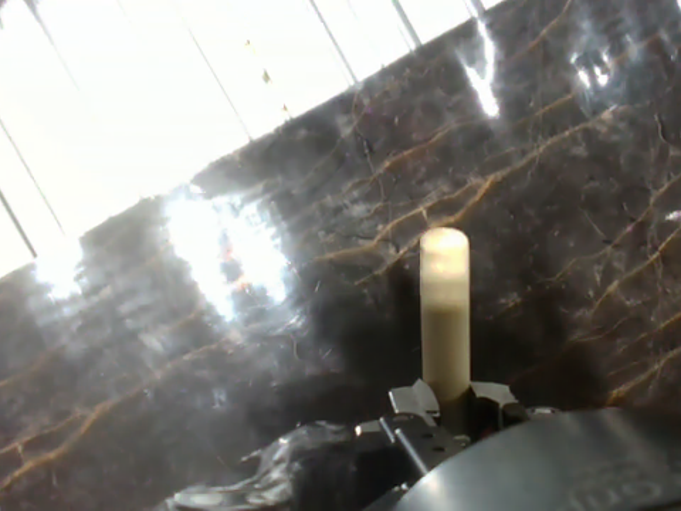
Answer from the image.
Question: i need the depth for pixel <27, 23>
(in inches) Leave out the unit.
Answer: 14.3

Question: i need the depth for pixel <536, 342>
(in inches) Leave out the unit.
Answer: 15.2

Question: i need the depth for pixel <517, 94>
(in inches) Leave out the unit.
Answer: 15.4

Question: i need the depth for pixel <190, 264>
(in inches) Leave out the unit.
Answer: 14.4

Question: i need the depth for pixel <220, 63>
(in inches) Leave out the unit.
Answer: 14.7

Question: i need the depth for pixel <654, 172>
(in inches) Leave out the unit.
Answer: 15.7

